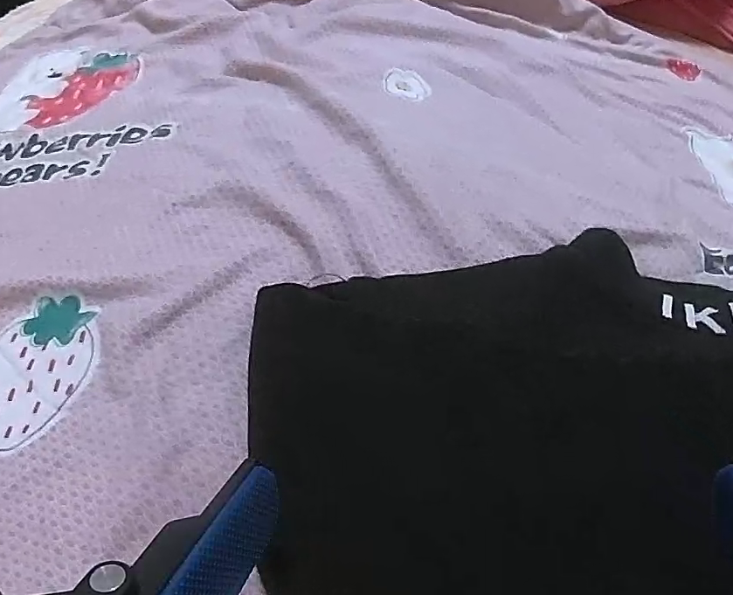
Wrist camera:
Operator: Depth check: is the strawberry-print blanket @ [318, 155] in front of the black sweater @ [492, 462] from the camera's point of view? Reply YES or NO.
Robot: NO
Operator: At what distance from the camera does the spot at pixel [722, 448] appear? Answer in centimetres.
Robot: 16.1 cm from the camera.
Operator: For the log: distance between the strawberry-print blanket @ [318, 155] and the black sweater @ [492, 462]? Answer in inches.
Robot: roughly 7.4 in
